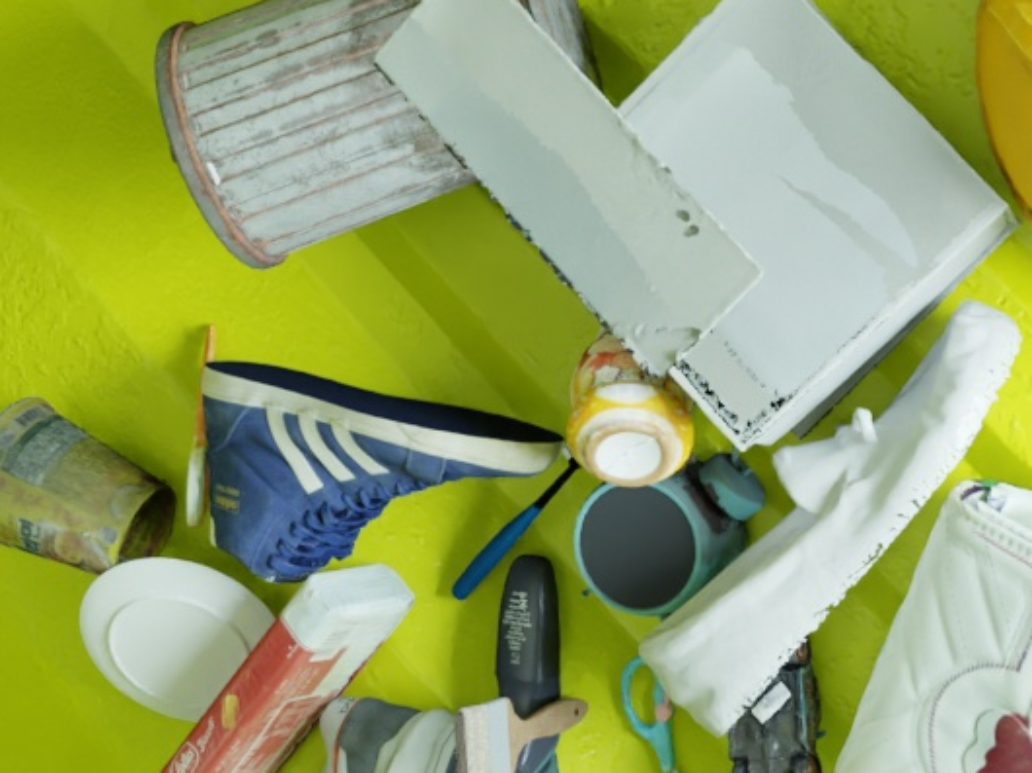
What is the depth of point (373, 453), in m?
0.965
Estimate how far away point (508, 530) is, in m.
0.975
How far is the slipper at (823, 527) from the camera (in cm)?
86.6
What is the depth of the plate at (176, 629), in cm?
110.9
